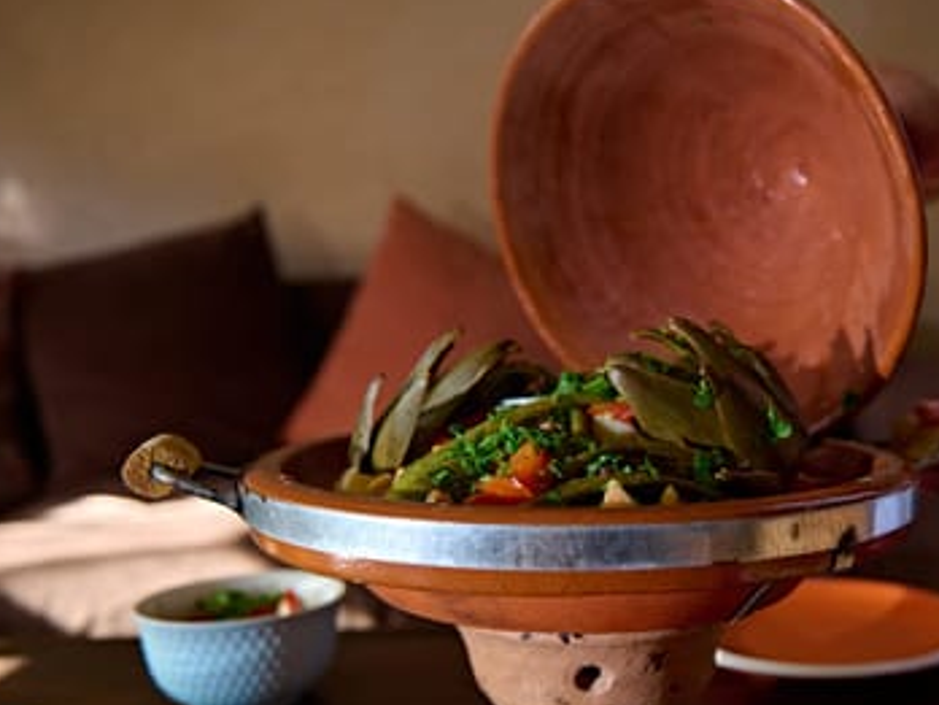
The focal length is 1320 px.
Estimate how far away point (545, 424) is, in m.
0.836
